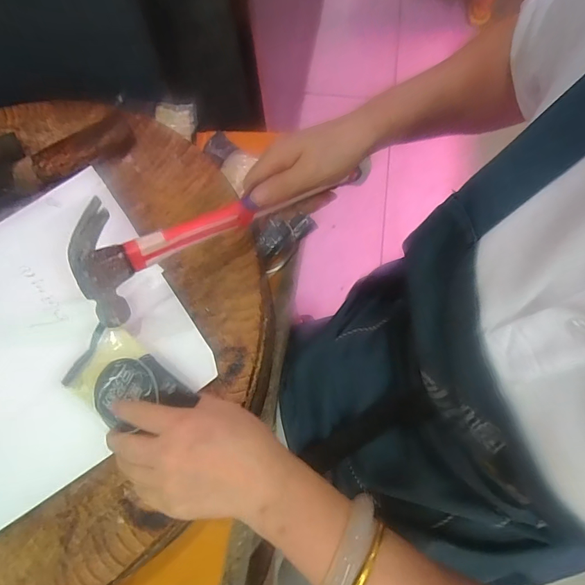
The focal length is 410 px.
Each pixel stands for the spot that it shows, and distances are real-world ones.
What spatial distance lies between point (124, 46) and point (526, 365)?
2.054 ft

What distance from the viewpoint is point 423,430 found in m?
0.435

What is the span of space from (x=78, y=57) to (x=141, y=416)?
54.3 centimetres

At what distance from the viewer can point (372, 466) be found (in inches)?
18.36

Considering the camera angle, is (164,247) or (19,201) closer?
(164,247)

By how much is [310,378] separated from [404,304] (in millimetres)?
142

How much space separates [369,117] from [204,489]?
11.93 inches

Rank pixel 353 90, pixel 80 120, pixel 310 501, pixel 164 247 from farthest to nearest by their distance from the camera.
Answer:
1. pixel 353 90
2. pixel 80 120
3. pixel 164 247
4. pixel 310 501

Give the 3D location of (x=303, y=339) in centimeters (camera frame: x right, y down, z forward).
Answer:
(1.4, 6.2, 52.8)

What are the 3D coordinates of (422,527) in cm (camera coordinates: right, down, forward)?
(14.2, 25.7, 44.4)

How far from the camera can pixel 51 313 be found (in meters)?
0.376

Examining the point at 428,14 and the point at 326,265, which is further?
the point at 428,14

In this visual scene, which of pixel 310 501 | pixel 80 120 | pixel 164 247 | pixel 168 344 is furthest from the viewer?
pixel 80 120

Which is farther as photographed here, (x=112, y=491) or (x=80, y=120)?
(x=80, y=120)

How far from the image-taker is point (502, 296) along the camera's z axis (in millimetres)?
221

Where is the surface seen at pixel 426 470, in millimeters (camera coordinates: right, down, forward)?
(144, 192, 437)

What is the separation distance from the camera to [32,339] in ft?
1.212

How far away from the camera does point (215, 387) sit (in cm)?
34.0

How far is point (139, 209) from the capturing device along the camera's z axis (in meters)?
0.415

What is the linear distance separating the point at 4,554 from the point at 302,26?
1.729 metres

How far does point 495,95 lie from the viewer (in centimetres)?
36.3

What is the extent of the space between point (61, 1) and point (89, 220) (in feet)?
1.290

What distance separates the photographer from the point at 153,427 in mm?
287
